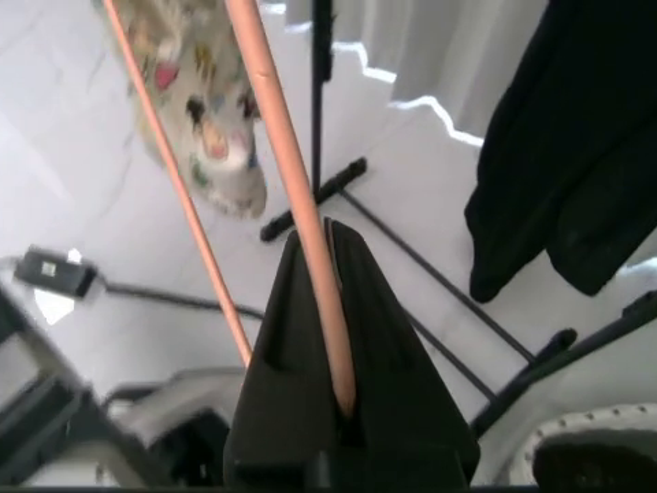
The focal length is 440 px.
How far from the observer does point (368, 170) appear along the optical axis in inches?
54.48

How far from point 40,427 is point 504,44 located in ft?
4.59

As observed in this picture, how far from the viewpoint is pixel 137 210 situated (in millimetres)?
1282

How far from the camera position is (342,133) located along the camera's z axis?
1.45 meters

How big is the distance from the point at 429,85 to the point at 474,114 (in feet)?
0.60

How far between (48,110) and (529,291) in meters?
1.63

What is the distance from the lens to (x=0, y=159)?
4.421 ft

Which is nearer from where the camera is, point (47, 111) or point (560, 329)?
point (560, 329)

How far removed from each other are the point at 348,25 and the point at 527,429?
1457 millimetres

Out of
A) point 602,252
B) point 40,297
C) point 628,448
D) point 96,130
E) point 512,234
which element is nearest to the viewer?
point 602,252

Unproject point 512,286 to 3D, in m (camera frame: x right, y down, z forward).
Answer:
(0.477, 0.105, 1.208)

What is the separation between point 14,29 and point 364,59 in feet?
4.60

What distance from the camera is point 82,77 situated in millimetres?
1521

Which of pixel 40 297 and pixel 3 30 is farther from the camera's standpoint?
pixel 3 30

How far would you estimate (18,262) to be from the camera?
45.35 inches

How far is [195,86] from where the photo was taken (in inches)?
18.67

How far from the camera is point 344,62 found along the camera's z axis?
5.229 ft

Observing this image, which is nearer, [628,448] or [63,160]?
[628,448]

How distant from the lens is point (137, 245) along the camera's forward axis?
1.23 m

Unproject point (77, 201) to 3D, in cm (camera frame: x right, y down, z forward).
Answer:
(-77.4, -13.8, 128.7)

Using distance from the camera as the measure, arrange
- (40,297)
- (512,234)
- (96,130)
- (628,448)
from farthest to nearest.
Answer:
(96,130)
(40,297)
(628,448)
(512,234)

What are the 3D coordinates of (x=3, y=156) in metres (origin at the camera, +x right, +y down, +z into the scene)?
(-1.077, -0.298, 1.351)

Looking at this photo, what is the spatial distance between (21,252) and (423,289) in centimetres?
114.8
